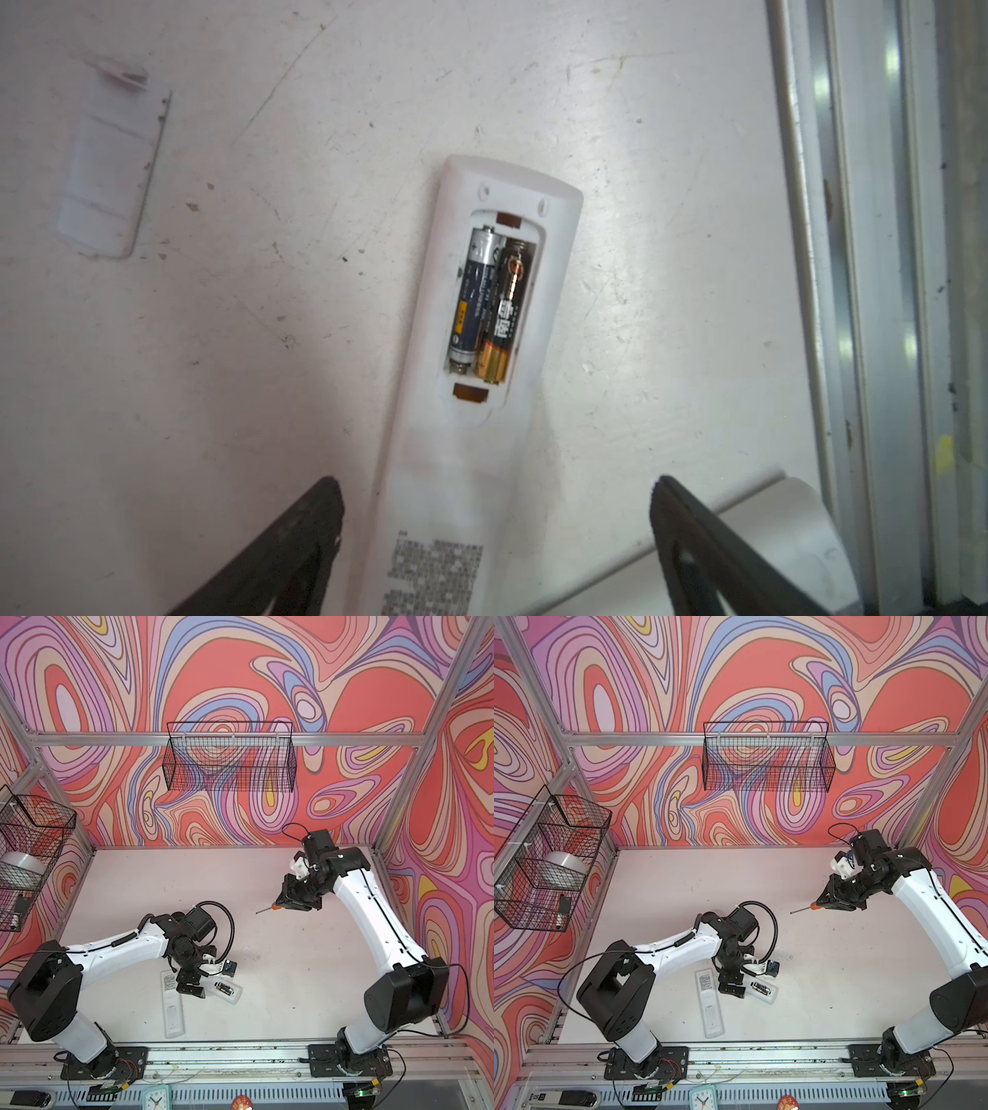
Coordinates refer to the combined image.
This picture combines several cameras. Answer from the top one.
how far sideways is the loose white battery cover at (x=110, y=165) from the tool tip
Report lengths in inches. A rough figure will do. I'd say 5 inches left.
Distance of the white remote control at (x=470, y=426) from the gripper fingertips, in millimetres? 30 millimetres away.
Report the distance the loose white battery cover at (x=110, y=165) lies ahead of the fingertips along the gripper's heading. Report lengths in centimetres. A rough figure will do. 7 centimetres from the fingertips.
